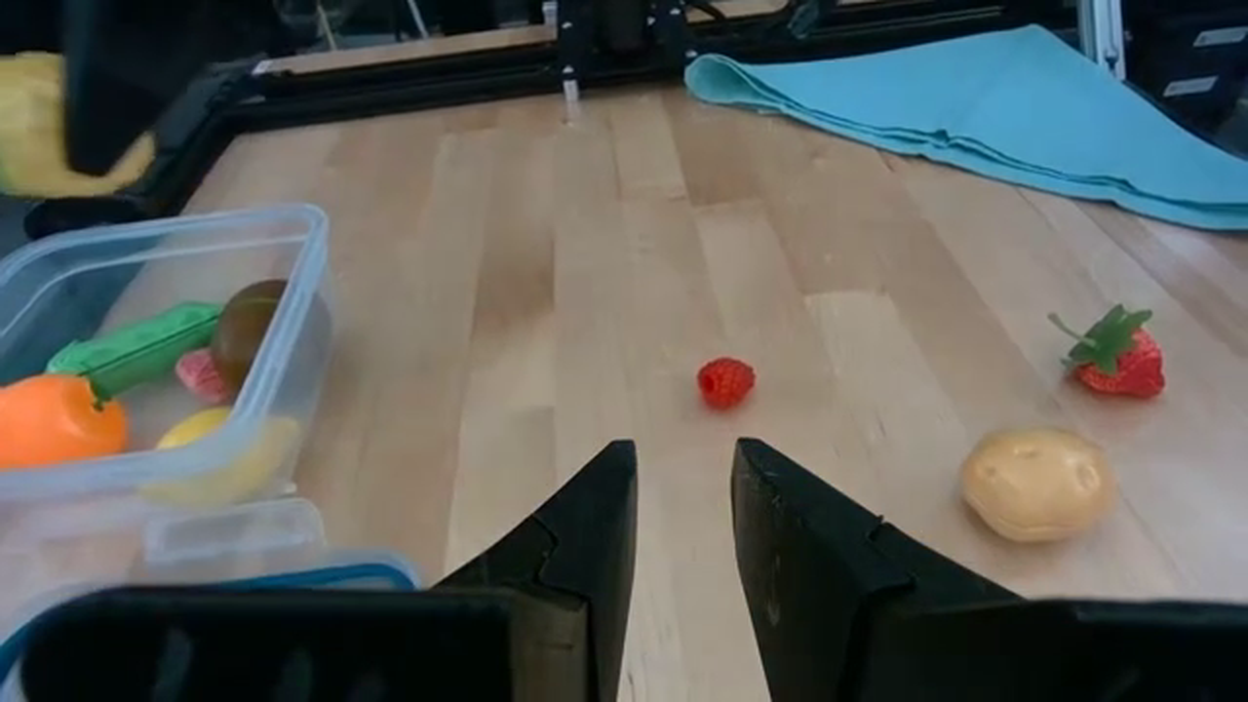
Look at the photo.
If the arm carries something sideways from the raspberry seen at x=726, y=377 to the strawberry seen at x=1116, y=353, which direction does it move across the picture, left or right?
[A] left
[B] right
[B]
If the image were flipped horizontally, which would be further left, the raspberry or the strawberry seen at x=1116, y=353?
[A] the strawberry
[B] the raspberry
[A]
